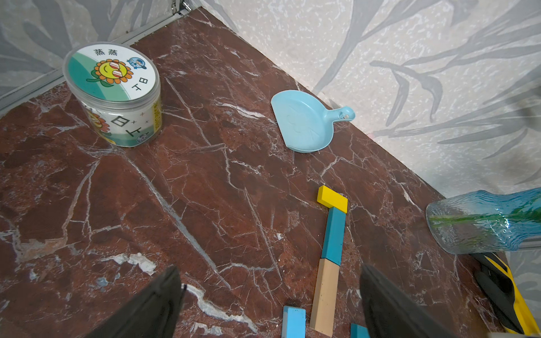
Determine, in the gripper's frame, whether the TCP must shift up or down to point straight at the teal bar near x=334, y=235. down
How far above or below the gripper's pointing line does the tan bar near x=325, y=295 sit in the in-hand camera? 198 mm down
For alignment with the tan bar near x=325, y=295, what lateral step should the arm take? 83 mm to the right
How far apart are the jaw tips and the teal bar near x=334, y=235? 269 mm
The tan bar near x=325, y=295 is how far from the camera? 282 mm
